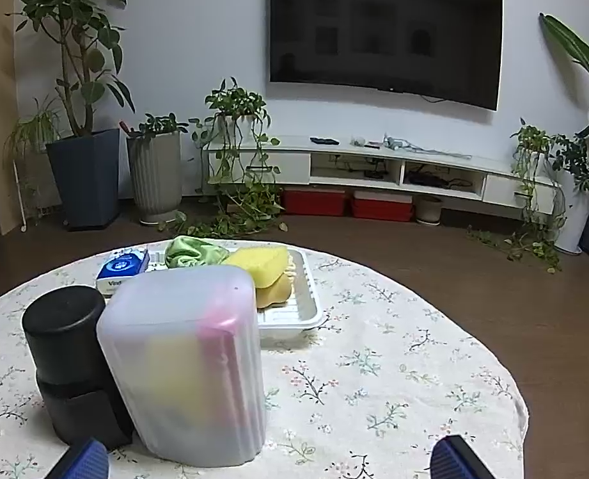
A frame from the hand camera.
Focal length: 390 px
Q1. What depth would a depth sensor at the camera report for the surface at <251, 459>?
A1. 25.8cm.

Q2. Need the farther of the surface at <511, 372> and the surface at <502, 369> from the camera.
A2. The surface at <511, 372>.

Q3. Give me the depth of the surface at <91, 239>.
A3. 186.3cm.

